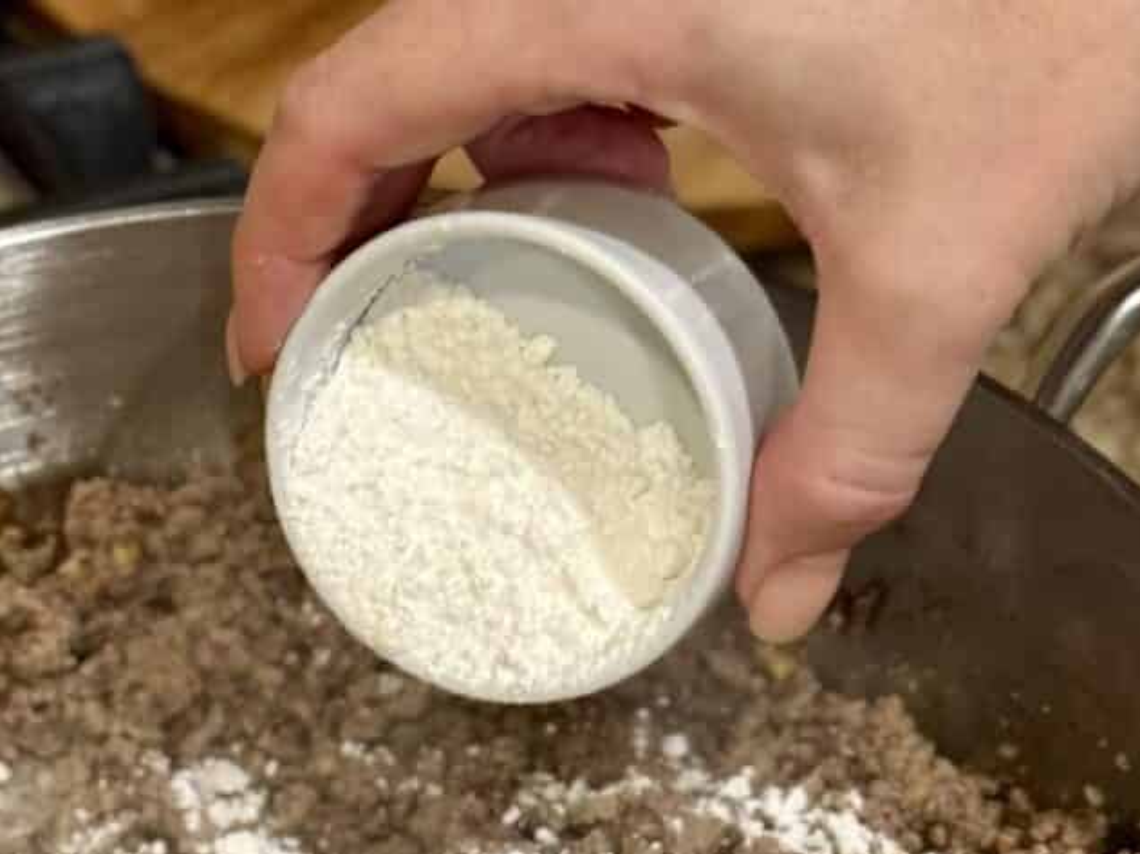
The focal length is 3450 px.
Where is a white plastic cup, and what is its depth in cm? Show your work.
Position in the image: (602, 327)
Edge pixels: (331, 273), (772, 416)
Size in the image = sqrt((772 - 331)**2 + (416 - 273)**2) = 464 px
True size ~ 6.3 cm
Distance = focal length * true size / size in the image = 3450 * 6.3 / 464 = 46.8 cm
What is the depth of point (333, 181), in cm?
46.5
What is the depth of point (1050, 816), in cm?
52.8
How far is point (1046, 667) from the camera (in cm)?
53.1
